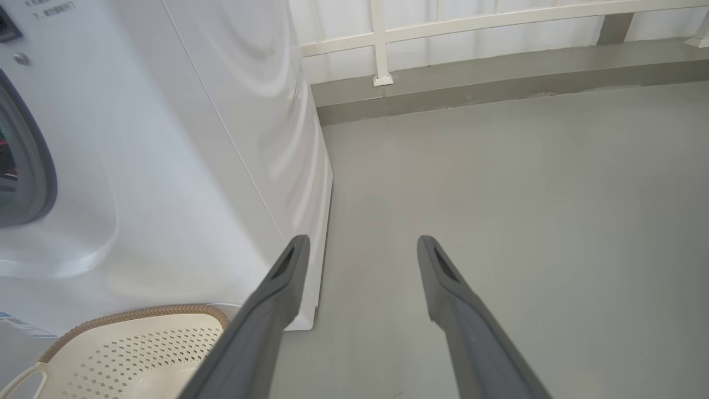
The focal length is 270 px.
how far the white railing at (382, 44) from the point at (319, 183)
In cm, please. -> 58.4
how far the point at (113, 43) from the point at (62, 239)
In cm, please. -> 28.9
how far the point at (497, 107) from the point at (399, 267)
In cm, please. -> 63.6
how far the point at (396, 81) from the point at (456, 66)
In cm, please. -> 22.9
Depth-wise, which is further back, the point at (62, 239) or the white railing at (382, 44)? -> white railing at (382, 44)
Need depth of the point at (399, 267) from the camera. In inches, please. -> 19.5
